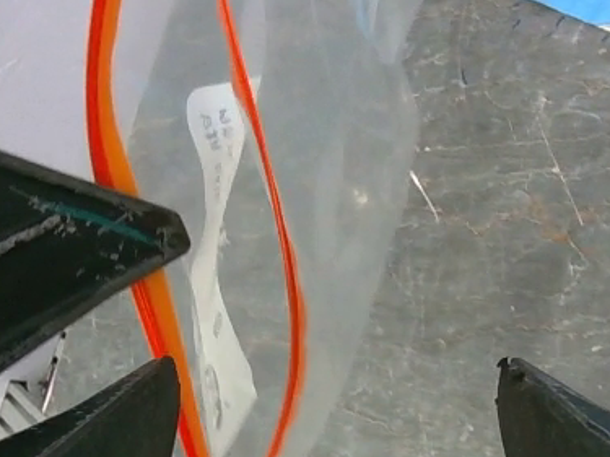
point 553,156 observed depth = 0.348 metres.
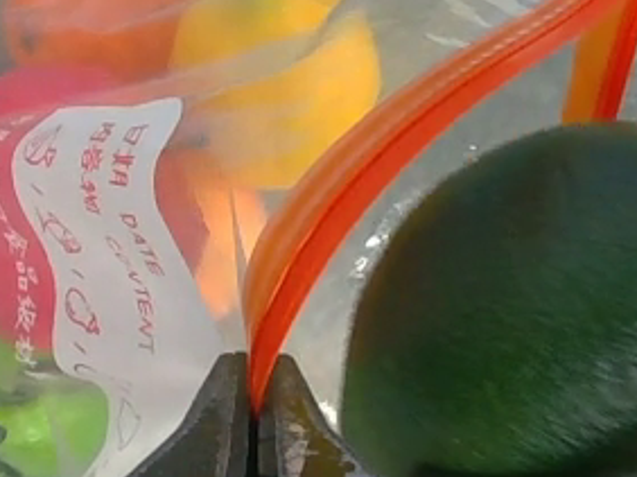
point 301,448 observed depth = 0.100 metres.
